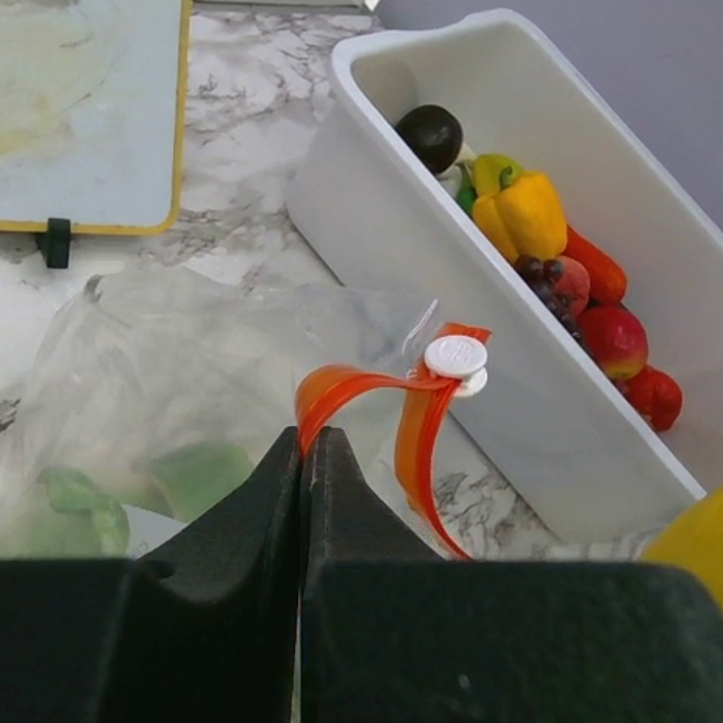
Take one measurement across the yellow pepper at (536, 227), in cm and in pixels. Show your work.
True size ≈ 8.0 cm
Opposite edges: (500, 191), (561, 252)
Size in pixels = √((561 − 500)² + (252 − 191)²) = 86 px
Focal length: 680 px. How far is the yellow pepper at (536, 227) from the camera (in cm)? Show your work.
Distance from the camera = focal length × true size ÷ size in pixels = 680 × 8.0 ÷ 86 = 63.3 cm
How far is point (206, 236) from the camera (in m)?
0.510
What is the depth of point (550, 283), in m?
0.555
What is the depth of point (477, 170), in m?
0.672
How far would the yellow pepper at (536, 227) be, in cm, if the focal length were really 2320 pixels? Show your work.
Distance from the camera = focal length × true size ÷ size in pixels = 2320 × 8.0 ÷ 86 = 215.8 cm
